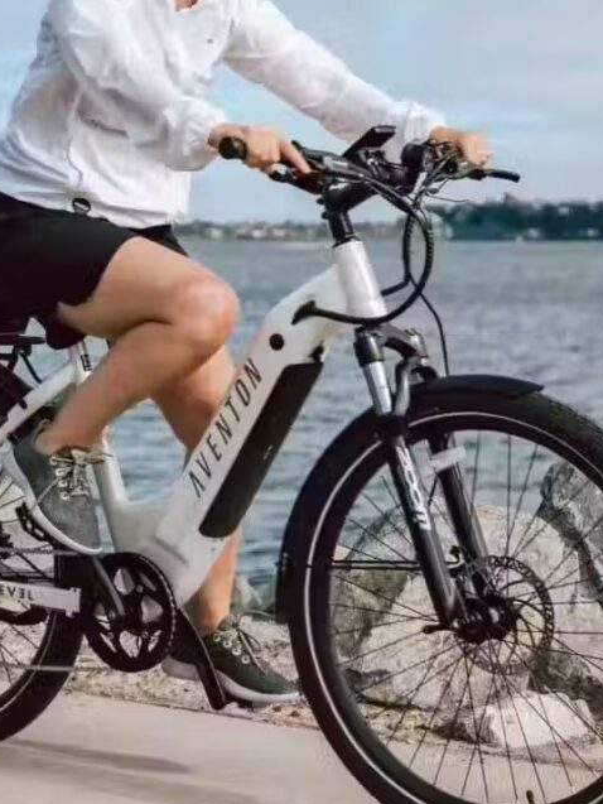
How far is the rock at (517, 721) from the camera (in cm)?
557.8
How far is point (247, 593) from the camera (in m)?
9.031
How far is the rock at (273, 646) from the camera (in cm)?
726.2
